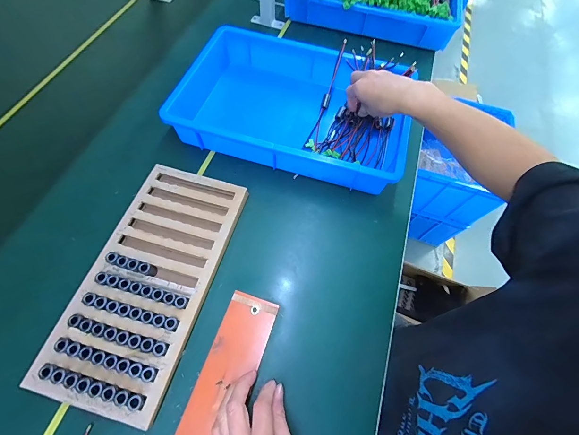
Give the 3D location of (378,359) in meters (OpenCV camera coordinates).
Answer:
(0.130, 0.208, 0.412)

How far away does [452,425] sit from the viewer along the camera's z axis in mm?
254

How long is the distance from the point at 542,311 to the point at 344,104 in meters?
0.468

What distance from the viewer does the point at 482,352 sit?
282 millimetres

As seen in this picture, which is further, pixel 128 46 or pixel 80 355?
pixel 128 46

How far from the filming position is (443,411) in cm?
27.4

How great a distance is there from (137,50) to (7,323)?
61.6cm

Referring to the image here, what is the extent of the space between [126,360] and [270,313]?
0.636ft

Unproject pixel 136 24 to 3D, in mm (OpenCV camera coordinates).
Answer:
(-386, -487, 711)

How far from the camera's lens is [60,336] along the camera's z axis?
0.373 metres

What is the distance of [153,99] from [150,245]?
35.0cm

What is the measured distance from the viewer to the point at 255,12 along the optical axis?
2.359ft

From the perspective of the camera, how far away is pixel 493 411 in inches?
9.04

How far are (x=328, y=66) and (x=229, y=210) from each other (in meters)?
0.373

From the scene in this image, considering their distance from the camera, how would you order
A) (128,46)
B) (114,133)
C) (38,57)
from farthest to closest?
(38,57)
(128,46)
(114,133)

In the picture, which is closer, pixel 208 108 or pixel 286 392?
pixel 286 392

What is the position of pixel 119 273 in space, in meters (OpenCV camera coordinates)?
(-0.252, 0.082, 0.416)

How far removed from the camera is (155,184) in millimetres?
486

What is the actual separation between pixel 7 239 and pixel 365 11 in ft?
2.758

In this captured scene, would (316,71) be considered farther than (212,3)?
No

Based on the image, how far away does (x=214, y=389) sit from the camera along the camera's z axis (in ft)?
1.211

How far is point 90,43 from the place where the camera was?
26.71 inches

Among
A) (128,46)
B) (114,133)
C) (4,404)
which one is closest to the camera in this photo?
(4,404)
